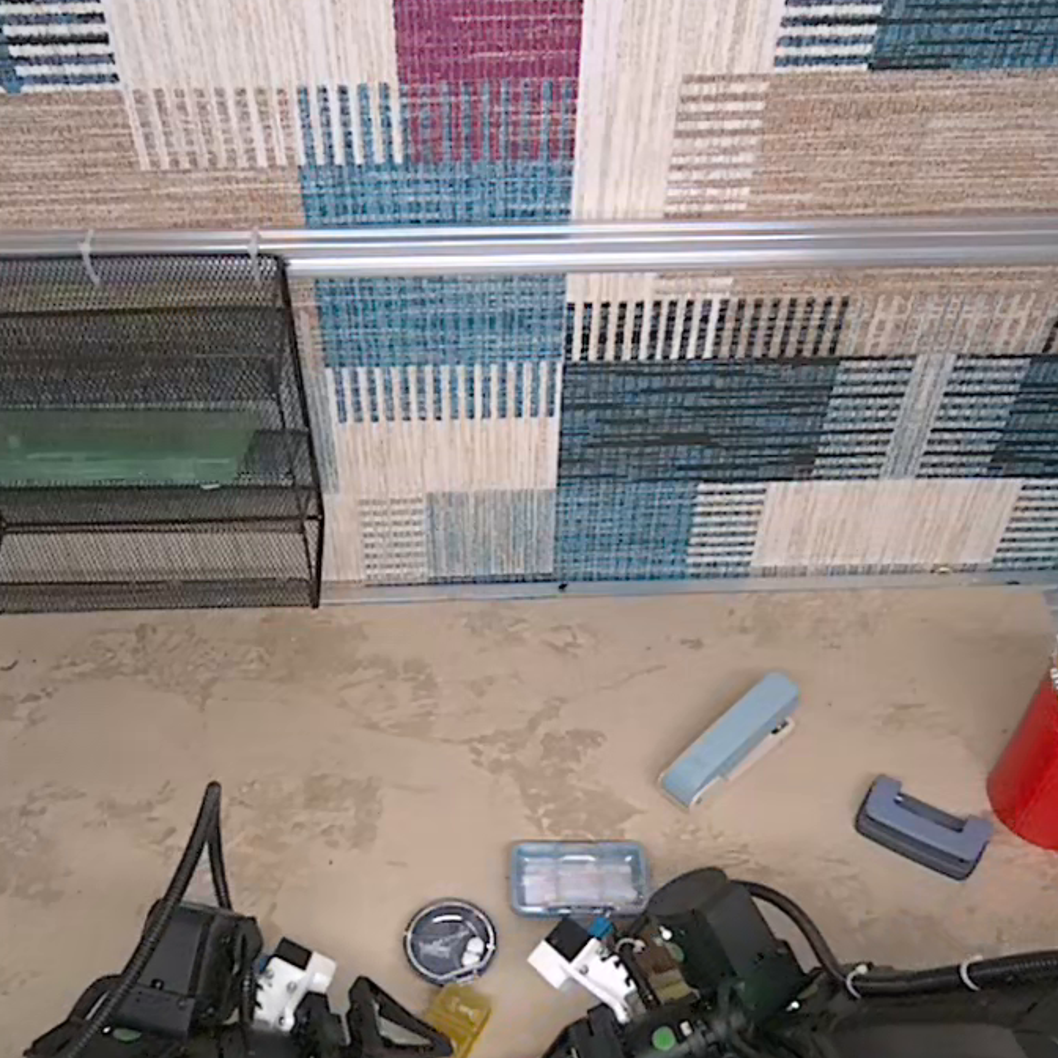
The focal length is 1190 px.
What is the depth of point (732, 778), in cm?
107.3
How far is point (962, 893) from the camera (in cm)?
100.5
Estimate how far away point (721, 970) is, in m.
0.758
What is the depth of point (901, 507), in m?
1.213
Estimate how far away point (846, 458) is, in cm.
116.8
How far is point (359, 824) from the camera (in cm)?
105.6
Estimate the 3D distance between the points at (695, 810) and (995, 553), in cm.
49.1
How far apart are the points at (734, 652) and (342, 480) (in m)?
0.425
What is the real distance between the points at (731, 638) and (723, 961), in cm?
51.2
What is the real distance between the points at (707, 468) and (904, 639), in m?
0.262
